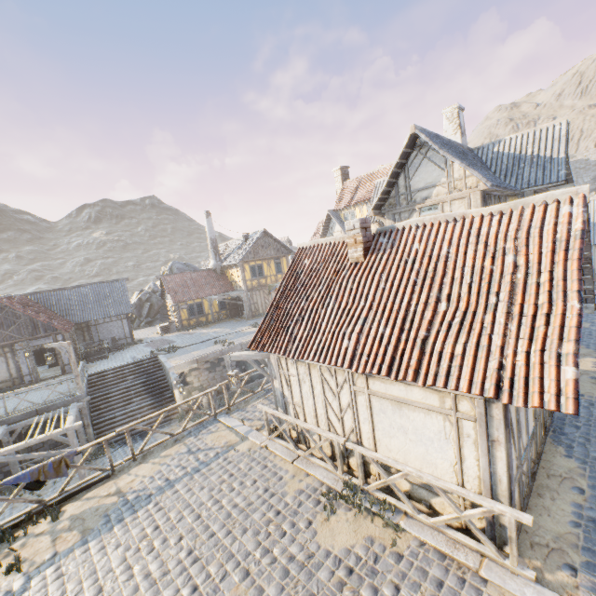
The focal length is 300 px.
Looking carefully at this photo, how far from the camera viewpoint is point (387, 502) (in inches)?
251

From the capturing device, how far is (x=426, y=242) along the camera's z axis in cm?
732

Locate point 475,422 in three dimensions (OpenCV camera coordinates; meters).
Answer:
(3.00, 2.10, 5.04)

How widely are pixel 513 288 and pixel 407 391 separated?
8.94ft

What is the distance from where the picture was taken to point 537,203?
6055mm

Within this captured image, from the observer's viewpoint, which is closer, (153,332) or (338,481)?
(338,481)

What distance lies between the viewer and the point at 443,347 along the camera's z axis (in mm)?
5602

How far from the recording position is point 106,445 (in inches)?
353

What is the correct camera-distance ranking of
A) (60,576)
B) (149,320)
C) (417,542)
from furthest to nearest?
(149,320) → (60,576) → (417,542)

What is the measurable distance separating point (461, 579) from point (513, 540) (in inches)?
43.0

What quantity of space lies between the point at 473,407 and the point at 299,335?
4.48 m

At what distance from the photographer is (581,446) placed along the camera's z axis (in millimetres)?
7277

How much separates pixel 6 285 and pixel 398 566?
92166mm

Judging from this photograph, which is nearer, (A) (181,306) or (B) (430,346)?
(B) (430,346)

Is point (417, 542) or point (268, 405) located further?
point (268, 405)

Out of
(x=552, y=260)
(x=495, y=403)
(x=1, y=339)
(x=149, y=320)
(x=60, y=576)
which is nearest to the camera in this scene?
(x=495, y=403)

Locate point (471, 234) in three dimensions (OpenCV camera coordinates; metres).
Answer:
(3.89, -1.43, 6.68)

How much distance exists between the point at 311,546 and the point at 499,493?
11.8ft

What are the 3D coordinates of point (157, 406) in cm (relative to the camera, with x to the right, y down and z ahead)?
(-905, 700, 1923)

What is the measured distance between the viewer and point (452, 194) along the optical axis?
12.2 meters

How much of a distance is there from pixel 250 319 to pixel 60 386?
52.0 feet

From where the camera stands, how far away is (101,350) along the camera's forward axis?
26.3 meters

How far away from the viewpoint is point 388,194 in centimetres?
1405
